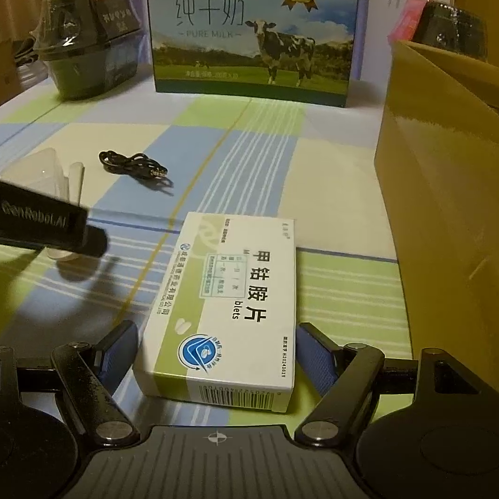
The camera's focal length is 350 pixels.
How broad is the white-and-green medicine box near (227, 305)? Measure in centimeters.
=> 6.2
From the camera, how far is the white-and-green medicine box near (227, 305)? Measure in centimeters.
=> 14.9
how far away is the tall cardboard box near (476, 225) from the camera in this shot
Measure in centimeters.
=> 11.3
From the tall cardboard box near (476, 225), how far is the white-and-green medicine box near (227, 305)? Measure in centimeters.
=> 11.1
